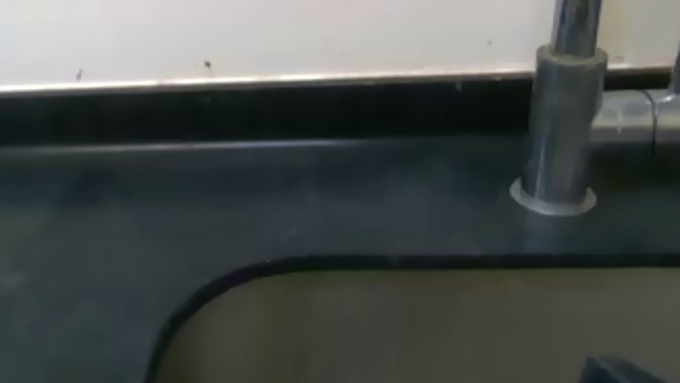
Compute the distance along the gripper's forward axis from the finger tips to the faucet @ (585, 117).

About 268 mm

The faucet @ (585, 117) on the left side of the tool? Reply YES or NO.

NO

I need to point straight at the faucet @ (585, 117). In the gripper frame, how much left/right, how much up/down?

186 mm right; 95 mm down

